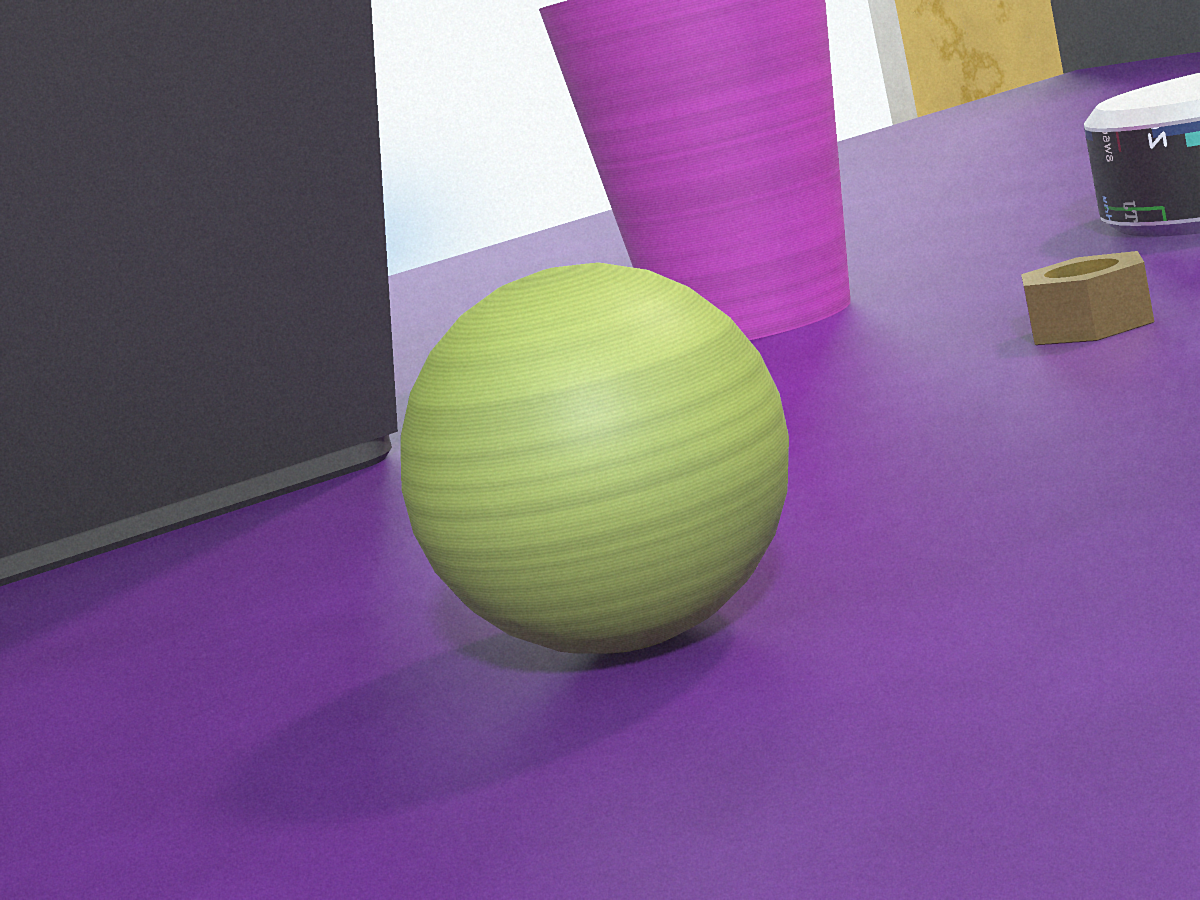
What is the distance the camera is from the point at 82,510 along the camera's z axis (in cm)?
41.3

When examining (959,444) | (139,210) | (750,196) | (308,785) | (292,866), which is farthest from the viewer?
(750,196)

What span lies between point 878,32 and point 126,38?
18.034 ft

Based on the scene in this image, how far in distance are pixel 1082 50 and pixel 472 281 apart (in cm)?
49.4

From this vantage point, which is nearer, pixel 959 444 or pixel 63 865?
pixel 63 865

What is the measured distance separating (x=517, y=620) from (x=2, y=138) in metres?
0.161

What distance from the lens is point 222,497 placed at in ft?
1.411

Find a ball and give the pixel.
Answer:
[594,458]

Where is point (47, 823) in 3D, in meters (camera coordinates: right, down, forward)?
(-0.078, 0.052, 0.257)

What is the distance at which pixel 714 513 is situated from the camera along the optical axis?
0.245 meters

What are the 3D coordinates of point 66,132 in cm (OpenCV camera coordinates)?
(-10.3, -6.1, 35.2)

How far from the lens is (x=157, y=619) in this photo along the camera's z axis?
0.352m

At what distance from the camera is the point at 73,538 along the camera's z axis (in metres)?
0.417

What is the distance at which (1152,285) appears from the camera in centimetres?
43.5

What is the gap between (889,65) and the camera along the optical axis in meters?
5.626

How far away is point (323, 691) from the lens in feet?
0.935

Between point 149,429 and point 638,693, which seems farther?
point 149,429

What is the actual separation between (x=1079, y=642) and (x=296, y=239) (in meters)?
0.217
